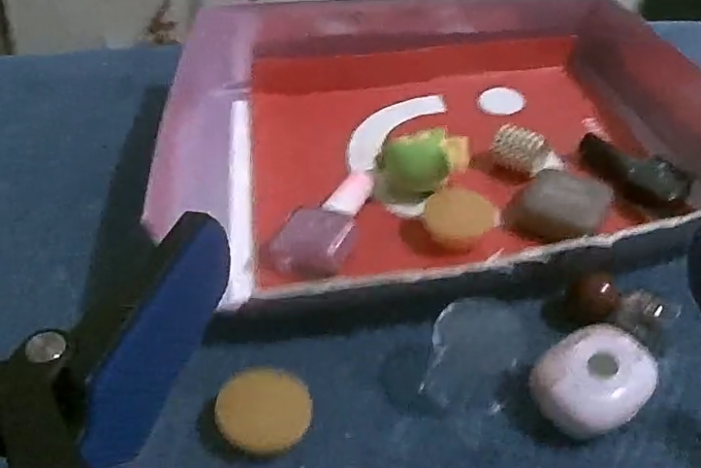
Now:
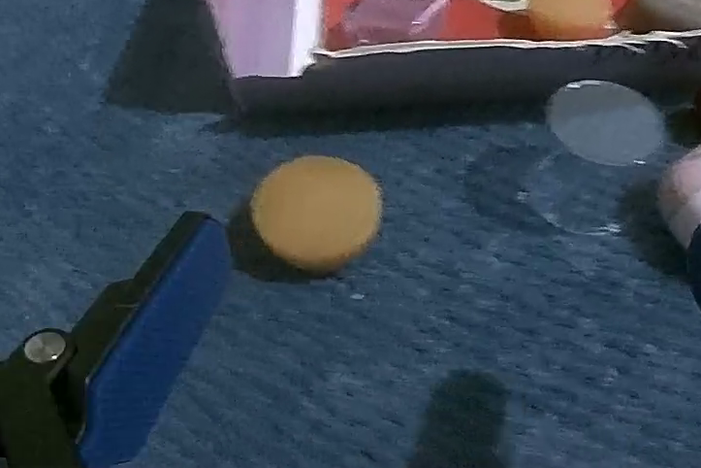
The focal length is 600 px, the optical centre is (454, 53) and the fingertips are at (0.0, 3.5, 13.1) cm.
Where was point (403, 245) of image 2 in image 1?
[332, 431]
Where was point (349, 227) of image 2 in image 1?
[289, 425]
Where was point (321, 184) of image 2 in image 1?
[265, 393]
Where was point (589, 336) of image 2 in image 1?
out of view
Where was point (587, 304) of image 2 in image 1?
out of view
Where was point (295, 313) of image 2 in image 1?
out of view
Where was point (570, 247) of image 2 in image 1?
[461, 425]
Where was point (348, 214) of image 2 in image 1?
[288, 416]
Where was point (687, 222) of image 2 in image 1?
[550, 404]
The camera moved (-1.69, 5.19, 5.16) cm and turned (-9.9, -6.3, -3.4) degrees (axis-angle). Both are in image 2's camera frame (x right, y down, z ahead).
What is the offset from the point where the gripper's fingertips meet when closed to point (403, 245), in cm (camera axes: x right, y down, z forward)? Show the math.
In image 1: (332, 431)
Lens distortion: too large to triangulate
Depth by eye ~ 17.3 cm
Right of the camera ~ -1.5 cm
Down from the camera ~ 5.8 cm
Offset = (right, down, depth) - fingertips = (-1.5, 5.8, 17.3) - (0.0, 3.5, 13.1) = (-1.5, 2.3, 4.2) cm
Is that point where the fingertips would close? no
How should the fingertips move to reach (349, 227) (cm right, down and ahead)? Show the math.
In image 1: (289, 425)
Lens distortion: too large to triangulate
Depth by eye ~ 16.0 cm
Right of the camera ~ -2.9 cm
Down from the camera ~ 4.8 cm
Offset = (right, down, depth) - fingertips = (-2.9, 4.8, 16.0) - (0.0, 3.5, 13.1) = (-2.9, 1.3, 2.9) cm
Is that point where the fingertips would close? no
